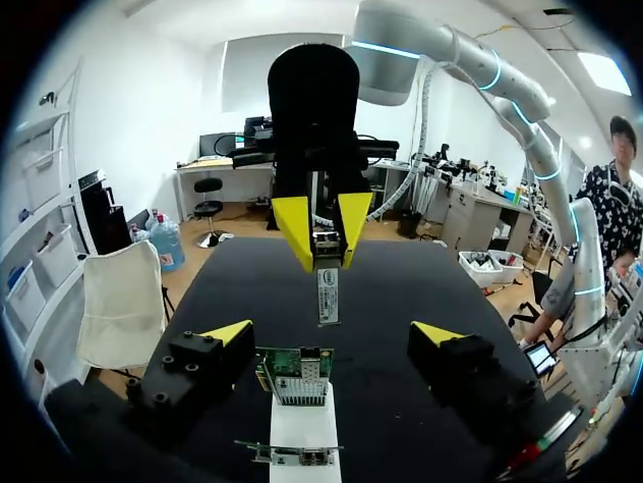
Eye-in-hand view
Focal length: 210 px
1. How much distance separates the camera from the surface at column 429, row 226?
Around 253.9cm.
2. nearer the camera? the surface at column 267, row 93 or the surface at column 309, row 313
The surface at column 309, row 313.
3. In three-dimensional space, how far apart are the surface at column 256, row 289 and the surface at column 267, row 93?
It comes to 285.0cm.
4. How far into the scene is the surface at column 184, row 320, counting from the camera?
It's about 31.6cm away.
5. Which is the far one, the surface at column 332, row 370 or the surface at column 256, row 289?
The surface at column 256, row 289 is more distant.
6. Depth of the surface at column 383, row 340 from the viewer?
Its depth is about 31.6cm.
